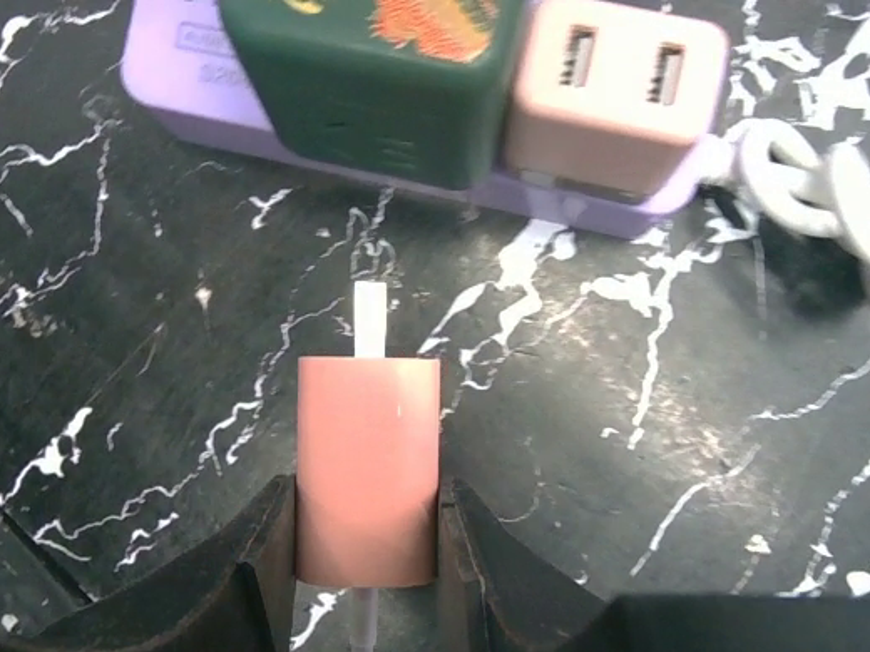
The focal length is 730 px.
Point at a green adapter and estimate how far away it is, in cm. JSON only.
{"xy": [377, 74], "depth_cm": 13.3}
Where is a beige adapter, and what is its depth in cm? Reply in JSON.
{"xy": [624, 66], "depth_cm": 14.3}
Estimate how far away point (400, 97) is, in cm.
14.1
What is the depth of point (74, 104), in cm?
23.0
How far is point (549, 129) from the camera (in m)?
0.150
